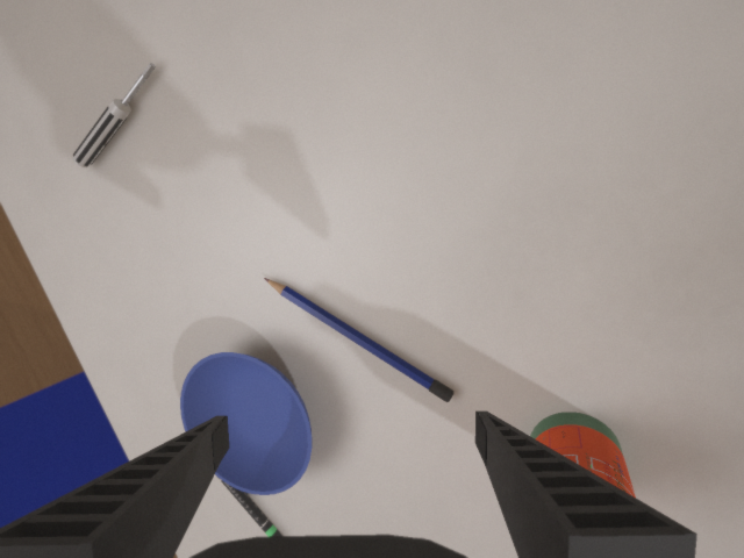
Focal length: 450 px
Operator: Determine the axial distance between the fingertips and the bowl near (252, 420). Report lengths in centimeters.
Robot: 16.9 centimeters
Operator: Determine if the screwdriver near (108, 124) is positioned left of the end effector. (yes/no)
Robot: yes
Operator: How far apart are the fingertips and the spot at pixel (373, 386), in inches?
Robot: 5.5 inches
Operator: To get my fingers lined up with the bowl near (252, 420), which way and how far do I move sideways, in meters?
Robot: left by 0.085 meters
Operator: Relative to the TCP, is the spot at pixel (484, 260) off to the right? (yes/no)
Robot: yes
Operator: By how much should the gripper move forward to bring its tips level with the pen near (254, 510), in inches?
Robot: 6.9 inches
